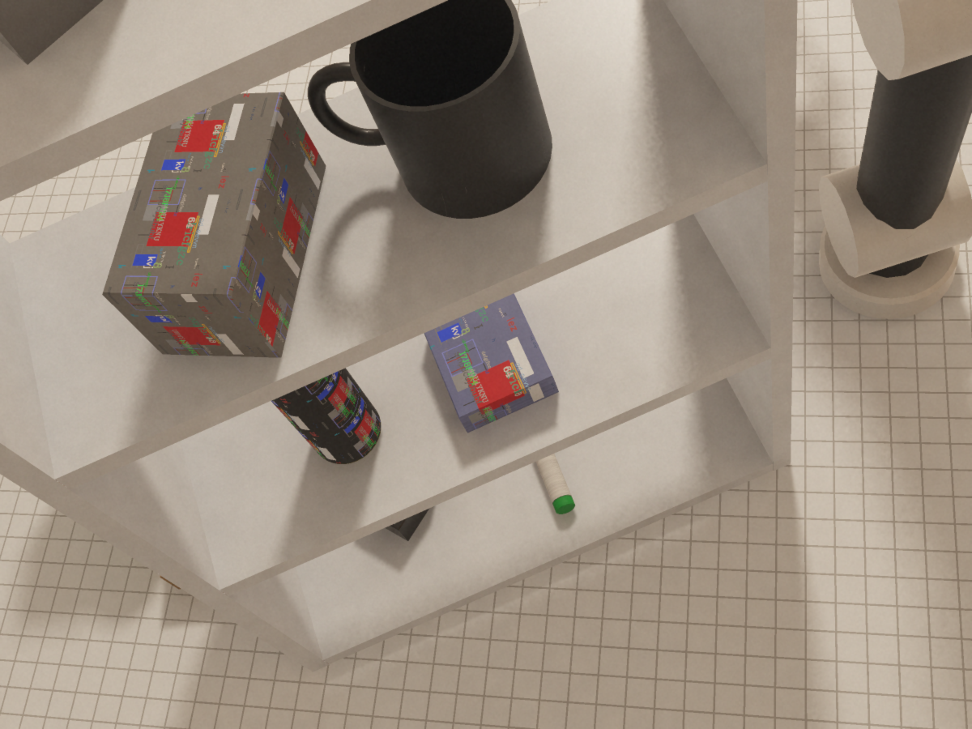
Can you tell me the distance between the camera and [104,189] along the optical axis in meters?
1.368

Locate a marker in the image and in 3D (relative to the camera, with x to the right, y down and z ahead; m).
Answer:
[556,484], at (0.061, 0.106, 1.050)

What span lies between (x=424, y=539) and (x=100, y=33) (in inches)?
26.13

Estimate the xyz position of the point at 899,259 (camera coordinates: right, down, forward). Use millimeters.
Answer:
(352, -89, 1019)

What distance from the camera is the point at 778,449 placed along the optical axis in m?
1.009

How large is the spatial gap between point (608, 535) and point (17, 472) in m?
0.542

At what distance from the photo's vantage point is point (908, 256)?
1018mm

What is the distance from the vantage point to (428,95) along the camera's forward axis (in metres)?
0.702

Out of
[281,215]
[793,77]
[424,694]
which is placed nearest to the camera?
[793,77]

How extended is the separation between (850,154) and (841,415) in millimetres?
281

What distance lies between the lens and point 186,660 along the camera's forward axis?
42.90 inches

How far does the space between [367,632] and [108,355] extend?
44.5 cm

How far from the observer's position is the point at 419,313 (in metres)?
0.656

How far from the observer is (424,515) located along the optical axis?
3.547 ft

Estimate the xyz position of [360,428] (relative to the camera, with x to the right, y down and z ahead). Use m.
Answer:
(-0.089, 0.045, 0.842)

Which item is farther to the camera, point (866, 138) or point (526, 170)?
point (866, 138)

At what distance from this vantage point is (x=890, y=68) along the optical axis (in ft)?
2.514

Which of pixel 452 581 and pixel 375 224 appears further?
pixel 452 581
